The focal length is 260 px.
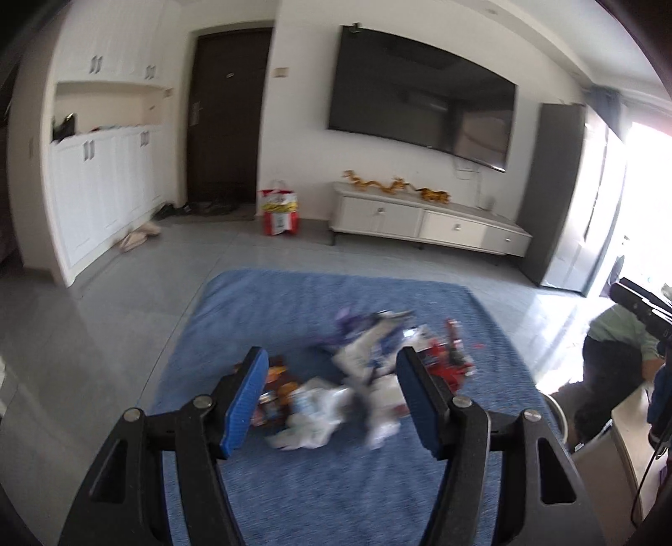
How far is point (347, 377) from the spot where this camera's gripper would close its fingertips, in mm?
226

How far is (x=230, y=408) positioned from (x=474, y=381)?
398mm

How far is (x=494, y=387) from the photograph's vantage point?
0.335 metres

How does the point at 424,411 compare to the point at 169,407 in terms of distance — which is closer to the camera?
the point at 424,411

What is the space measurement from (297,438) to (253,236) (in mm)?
1804

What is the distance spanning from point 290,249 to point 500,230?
1.712 meters

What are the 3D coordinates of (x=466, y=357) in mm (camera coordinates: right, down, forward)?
(218, 121, 367)

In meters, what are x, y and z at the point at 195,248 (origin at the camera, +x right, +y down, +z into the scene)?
(-0.974, -0.246, 1.644)

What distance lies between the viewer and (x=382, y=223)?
176.6 cm

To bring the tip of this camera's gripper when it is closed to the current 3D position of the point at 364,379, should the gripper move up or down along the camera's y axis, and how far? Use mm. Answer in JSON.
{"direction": "down", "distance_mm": 81}

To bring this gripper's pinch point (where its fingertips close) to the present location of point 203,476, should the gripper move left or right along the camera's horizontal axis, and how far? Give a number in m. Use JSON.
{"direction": "left", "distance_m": 0.031}

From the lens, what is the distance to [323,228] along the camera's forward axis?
81.03 inches

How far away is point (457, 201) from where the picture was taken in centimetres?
196.8

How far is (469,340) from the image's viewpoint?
428 mm

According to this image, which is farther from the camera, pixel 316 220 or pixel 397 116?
pixel 316 220

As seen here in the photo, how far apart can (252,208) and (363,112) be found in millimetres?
1382

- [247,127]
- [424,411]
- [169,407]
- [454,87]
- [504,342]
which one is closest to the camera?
[424,411]

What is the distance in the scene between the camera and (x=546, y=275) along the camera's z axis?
1.687 metres

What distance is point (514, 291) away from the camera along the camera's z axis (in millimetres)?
1635

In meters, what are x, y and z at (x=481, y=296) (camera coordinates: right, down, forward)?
(0.982, 0.090, 1.498)

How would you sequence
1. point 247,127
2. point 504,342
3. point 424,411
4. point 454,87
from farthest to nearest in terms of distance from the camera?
1. point 247,127
2. point 454,87
3. point 504,342
4. point 424,411

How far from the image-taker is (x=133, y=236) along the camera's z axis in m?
1.569

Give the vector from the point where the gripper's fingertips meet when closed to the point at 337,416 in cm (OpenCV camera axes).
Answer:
(0.5, 11.5, 13.2)

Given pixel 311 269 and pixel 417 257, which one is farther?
pixel 417 257

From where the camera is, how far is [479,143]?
164.5 cm

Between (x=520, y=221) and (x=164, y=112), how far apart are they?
372.3 centimetres

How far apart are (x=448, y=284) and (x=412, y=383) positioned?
0.557 meters
